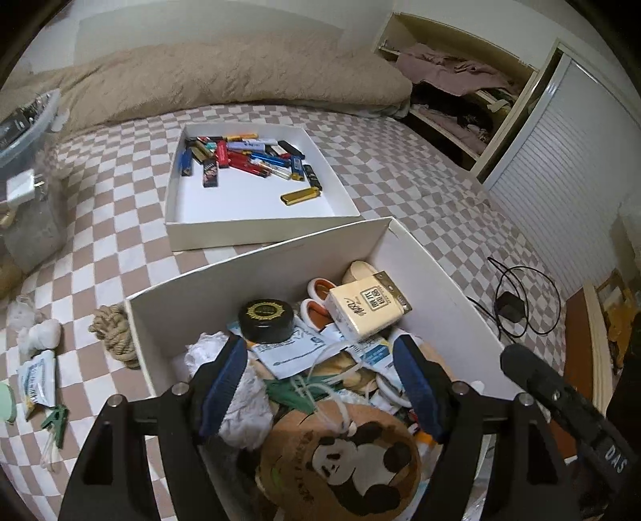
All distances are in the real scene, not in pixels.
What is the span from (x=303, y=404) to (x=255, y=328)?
0.072 meters

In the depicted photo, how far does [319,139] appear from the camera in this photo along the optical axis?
590mm

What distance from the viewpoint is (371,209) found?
45.5cm

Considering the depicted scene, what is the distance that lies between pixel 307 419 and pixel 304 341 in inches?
2.86

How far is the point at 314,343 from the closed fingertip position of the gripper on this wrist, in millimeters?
75

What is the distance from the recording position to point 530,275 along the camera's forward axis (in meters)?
0.524

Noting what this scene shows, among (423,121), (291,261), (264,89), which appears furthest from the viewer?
(423,121)

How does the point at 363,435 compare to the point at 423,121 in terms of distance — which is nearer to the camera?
the point at 363,435

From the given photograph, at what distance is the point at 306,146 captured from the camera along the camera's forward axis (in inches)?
19.08

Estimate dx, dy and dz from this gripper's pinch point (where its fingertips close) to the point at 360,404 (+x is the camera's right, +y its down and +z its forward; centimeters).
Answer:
(3.0, 5.8, 2.7)

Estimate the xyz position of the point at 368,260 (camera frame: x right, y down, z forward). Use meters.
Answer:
(0.064, -0.019, 0.308)

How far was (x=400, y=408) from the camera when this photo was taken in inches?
7.38

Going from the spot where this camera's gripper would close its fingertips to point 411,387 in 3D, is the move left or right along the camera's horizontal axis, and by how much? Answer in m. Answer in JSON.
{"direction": "right", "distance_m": 0.038}

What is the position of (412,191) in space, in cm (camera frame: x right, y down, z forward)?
(23.5, -20.8, 55.8)

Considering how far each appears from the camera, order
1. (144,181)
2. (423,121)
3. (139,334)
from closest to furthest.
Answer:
(139,334) < (144,181) < (423,121)

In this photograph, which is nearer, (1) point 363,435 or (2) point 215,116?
(1) point 363,435

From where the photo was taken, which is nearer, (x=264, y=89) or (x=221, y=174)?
(x=221, y=174)

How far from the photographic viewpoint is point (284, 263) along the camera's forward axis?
20.7 centimetres

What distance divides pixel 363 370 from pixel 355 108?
0.931 meters

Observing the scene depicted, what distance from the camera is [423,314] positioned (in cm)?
26.3

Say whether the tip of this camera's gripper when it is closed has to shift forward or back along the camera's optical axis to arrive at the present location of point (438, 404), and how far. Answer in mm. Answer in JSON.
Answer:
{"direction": "back", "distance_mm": 64}

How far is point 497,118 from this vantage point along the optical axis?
0.669m

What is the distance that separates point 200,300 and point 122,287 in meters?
0.153

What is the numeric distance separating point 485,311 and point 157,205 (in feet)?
1.911

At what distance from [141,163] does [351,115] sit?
0.766 metres

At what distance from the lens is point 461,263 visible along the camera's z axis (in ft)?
1.478

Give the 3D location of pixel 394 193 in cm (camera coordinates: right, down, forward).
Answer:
(17.5, -18.8, 52.5)
